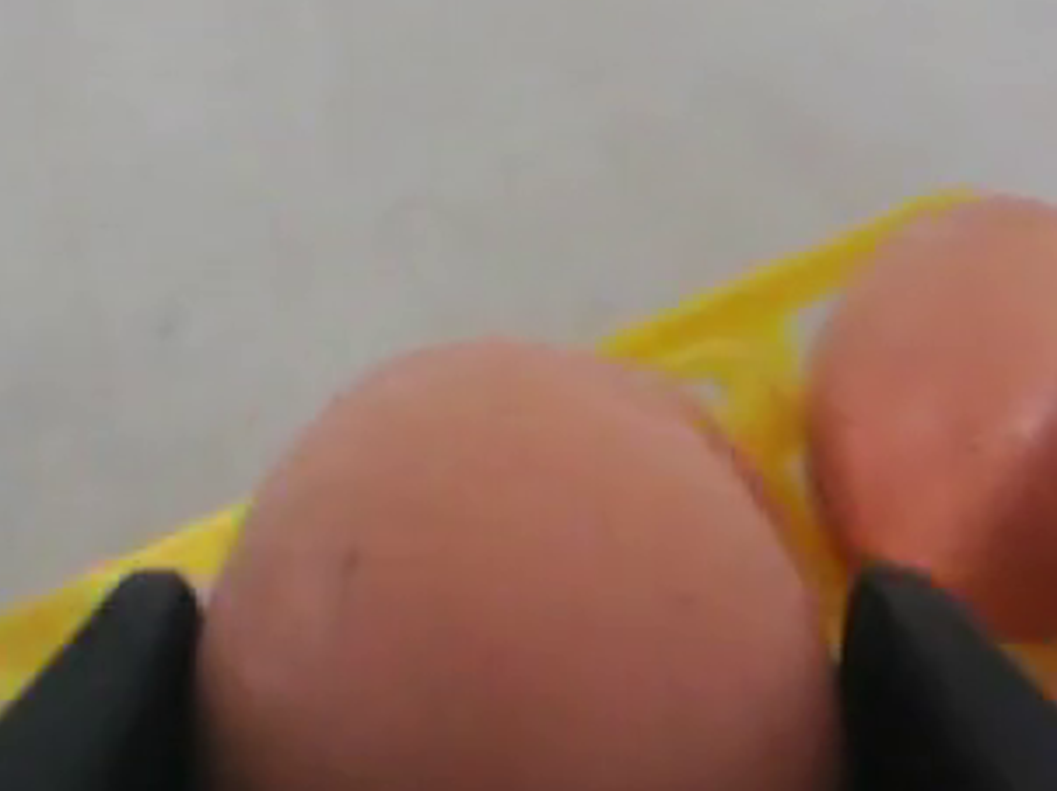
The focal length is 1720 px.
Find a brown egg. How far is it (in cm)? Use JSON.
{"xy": [519, 677], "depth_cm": 9.5}
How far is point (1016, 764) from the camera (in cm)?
9.1
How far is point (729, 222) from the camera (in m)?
0.308
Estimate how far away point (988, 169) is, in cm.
30.3
